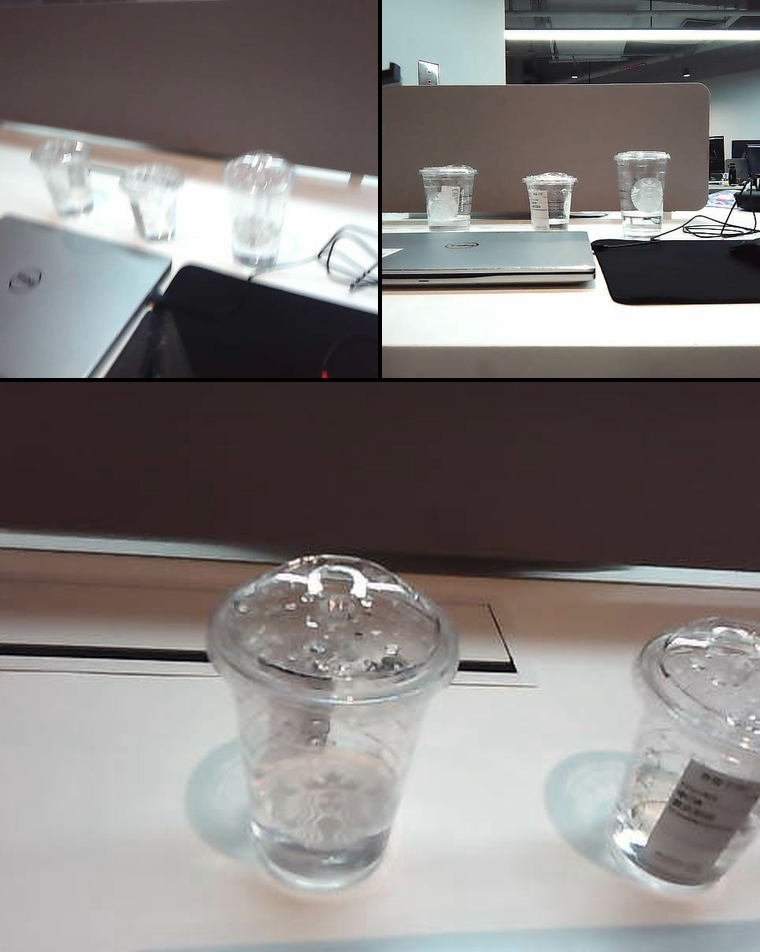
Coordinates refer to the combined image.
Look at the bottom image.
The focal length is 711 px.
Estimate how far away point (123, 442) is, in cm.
48.7
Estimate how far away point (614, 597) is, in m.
0.598
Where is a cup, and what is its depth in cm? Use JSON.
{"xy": [330, 719], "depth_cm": 25.4}
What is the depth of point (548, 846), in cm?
37.1
